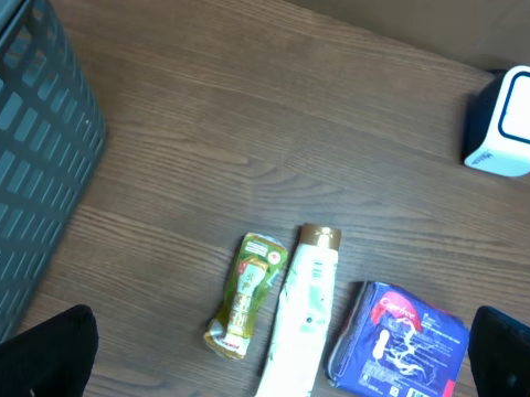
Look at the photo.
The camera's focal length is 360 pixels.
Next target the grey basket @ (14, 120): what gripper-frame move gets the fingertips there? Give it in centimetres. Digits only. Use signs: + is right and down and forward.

(-18.5, -1.2, 17.8)

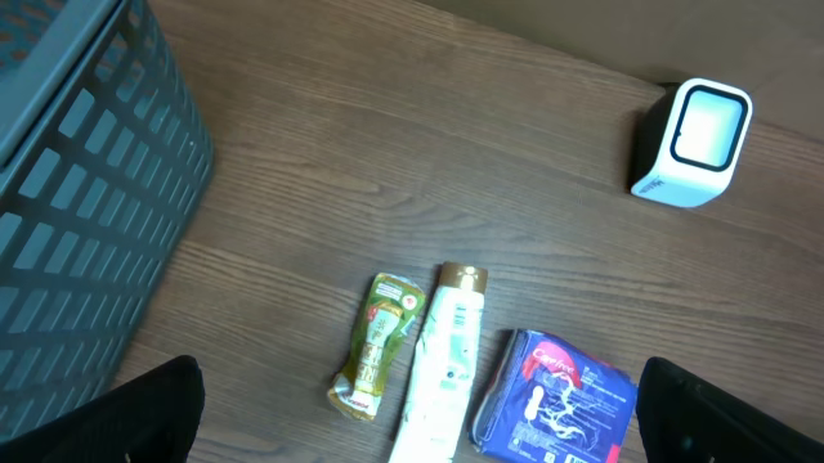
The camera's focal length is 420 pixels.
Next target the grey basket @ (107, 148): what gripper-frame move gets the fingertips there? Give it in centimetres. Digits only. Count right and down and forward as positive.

(-18.8, -0.7, 18.0)

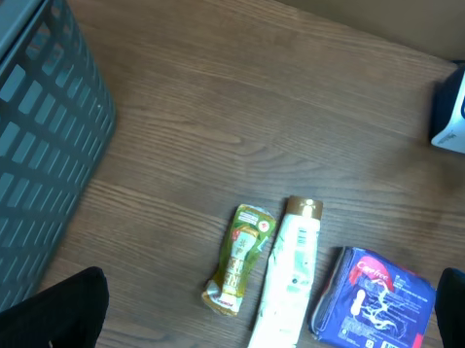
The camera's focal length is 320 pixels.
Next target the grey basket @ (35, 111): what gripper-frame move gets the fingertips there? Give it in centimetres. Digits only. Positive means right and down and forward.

(-18.8, -0.6, 18.0)

